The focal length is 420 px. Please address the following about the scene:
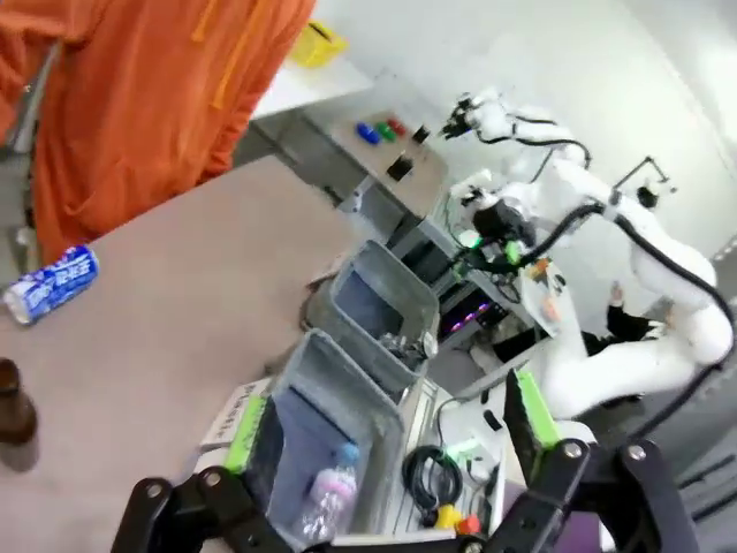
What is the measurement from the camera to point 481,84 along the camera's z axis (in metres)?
2.92

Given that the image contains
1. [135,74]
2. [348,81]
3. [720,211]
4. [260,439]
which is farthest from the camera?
[720,211]

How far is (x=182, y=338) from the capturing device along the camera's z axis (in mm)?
538

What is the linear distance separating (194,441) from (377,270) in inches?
22.51

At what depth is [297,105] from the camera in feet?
4.43

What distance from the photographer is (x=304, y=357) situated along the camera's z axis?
23.70 inches

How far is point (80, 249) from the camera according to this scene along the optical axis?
43.9 centimetres

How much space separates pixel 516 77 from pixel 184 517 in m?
3.36

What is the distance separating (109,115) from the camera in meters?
0.49

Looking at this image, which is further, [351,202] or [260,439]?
[351,202]

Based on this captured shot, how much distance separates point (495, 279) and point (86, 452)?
1.83 m

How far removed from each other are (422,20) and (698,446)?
402.7 cm

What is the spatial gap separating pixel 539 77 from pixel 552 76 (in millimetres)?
100

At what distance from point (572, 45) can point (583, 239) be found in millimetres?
1547

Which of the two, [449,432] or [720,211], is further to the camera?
[720,211]

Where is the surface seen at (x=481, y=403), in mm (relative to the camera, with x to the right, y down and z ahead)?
(259, 277, 915)

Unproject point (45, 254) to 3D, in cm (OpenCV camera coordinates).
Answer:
(-57.9, -5.3, 58.3)

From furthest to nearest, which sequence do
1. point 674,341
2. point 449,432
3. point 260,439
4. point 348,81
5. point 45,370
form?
point 348,81
point 449,432
point 674,341
point 45,370
point 260,439

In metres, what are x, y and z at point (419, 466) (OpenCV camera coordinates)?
(0.109, 0.398, 0.850)

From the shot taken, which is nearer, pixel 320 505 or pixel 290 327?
pixel 320 505

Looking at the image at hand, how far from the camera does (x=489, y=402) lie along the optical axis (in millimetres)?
900

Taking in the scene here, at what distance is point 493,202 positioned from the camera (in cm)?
68.5

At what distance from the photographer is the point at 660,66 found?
2230mm
